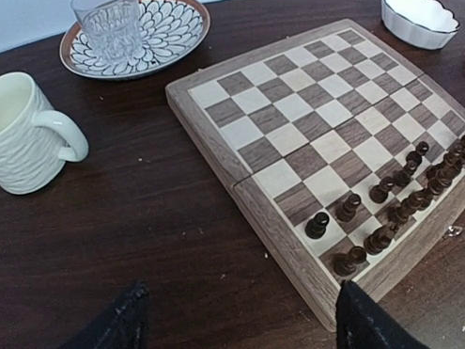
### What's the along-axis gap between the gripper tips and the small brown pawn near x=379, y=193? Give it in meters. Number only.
0.138

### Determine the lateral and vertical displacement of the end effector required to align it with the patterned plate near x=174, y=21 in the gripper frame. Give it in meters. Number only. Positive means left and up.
(0.103, 0.058)

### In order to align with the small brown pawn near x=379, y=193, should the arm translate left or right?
right

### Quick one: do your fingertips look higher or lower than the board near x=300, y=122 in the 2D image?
lower

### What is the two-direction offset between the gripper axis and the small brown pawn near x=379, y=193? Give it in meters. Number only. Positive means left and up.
(-0.112, -0.057)

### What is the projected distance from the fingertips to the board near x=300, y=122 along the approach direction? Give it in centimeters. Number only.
21.6

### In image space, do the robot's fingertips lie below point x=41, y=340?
no

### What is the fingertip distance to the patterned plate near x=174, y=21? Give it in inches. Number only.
16.6

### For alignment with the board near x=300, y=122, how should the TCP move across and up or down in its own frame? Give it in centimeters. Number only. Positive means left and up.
(-5.4, -2.7)

